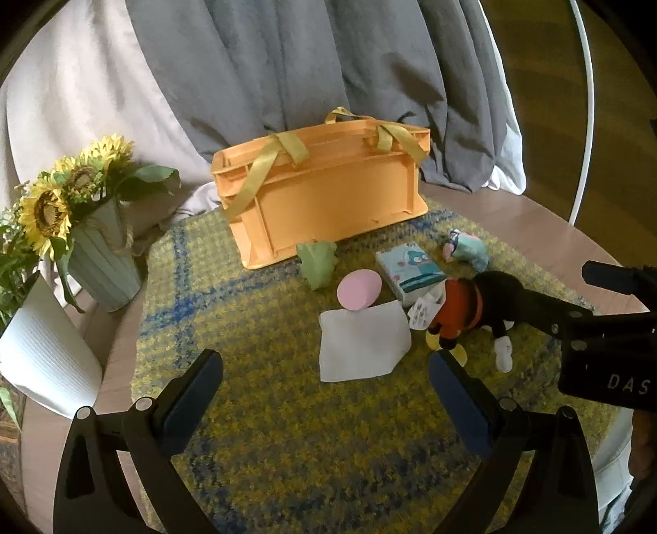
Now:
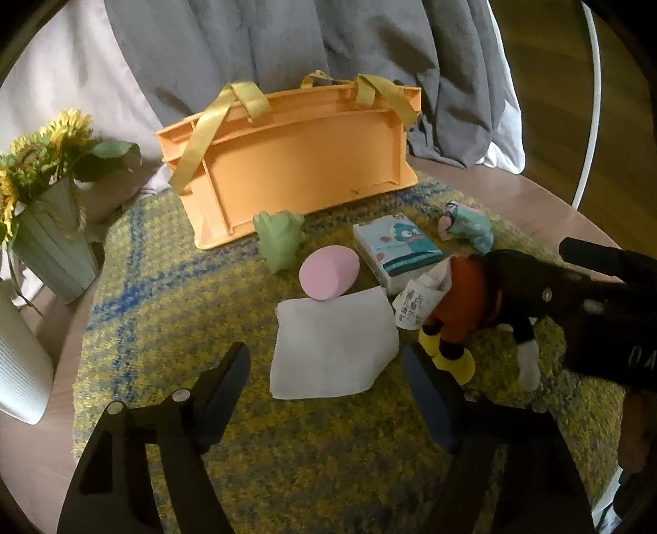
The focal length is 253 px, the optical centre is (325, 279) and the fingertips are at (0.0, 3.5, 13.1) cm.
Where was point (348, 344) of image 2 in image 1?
[374, 342]
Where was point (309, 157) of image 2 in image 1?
[339, 194]
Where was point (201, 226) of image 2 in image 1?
[248, 249]
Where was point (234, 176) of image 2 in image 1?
[278, 209]
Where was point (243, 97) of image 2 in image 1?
[287, 146]
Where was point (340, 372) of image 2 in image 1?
[369, 362]
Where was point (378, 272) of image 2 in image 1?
[396, 289]
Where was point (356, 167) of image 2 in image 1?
[377, 201]
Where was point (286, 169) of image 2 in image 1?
[320, 204]
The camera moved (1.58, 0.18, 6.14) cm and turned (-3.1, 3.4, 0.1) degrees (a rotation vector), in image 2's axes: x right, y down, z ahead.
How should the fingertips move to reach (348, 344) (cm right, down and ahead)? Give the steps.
In image 1: (374, 342)
Lens distortion: small
With the camera's turn undone = (374, 342) rotated by (3.1, -3.4, -0.1) degrees = (358, 327)
Parallax in y = 327 − 344 = -17 px
Pixels from centre = 327 − 279 = 48 px
Depth = (focal length × move down − pixels from centre × move ahead) ÷ parallax = (253 × 0.18 − 48 × 6.14) ÷ (-17) = (45.54 − 294.72) ÷ (-17) = -249.18 ÷ (-17) = 14.7 cm
Right of the camera = (x − centre x) × depth ÷ focal length = (348 − 325) × 14.7 ÷ 253 = 1.3 cm
Down from the camera = (y − centre y) × depth ÷ focal length = (344 − 279) × 14.7 ÷ 253 = 3.8 cm
From the fingertips = (right, down, depth) − fingertips = (1.3, 3.8, 14.7) − (0.0, 3.5, 13.1) = (1.3, 0.3, 1.6) cm
Between the fingers? maybe
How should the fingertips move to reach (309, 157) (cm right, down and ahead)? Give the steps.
In image 1: (339, 194)
Lens distortion: too large to triangulate
Depth by eye ≈ 23.7 cm
Right of the camera ≈ -1.6 cm
Down from the camera ≈ -12.4 cm
From the fingertips = (right, down, depth) − fingertips = (-1.6, -12.4, 23.7) − (0.0, 3.5, 13.1) = (-1.6, -15.9, 10.6) cm
Between the fingers? no
